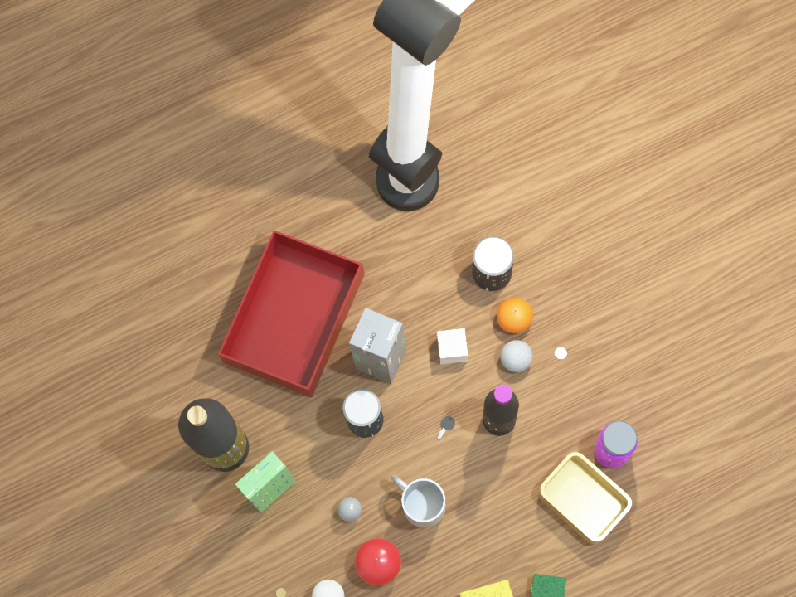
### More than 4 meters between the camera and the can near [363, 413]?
Nope

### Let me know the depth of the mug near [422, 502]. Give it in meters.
2.66 meters

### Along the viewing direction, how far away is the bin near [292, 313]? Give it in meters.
2.77 meters

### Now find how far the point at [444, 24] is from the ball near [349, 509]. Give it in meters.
0.90 meters

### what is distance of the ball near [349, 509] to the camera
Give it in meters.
2.63 meters

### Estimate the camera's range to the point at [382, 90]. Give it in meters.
2.88 meters

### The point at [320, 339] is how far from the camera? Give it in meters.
2.75 meters

